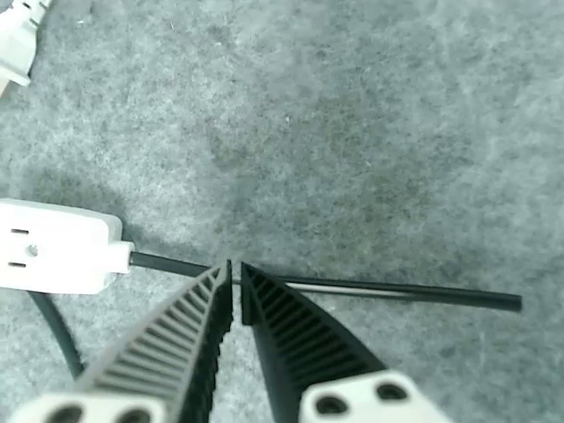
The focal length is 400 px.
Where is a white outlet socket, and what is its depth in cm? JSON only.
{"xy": [53, 257], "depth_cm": 14.1}
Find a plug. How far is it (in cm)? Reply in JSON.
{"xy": [18, 45], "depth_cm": 14.8}
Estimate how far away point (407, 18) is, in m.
0.131
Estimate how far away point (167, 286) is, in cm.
15.4
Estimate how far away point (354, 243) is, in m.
0.139
